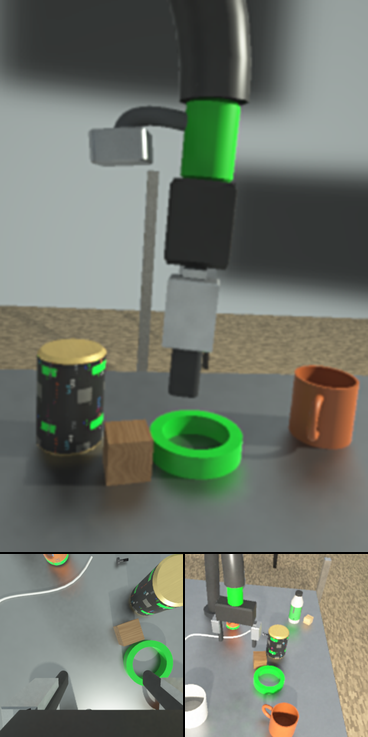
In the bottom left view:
### Is the can seen at (160, 588) sitting left or right of the fingertips?
right

### what's the side-to-side gap from the fingers to the block
right 56 mm

### What's the left-right separation from the fingertips to the roll of tape?
right 139 mm

### Checking alignment with the bolt: does the arm go left or right?
right

